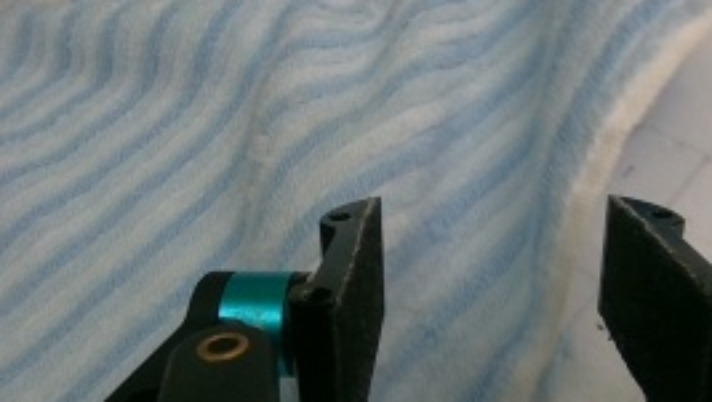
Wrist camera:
Question: Where in the image do you see the towel, and how far from the camera (in cm)?
Answer: x=201, y=75, 20.6 cm

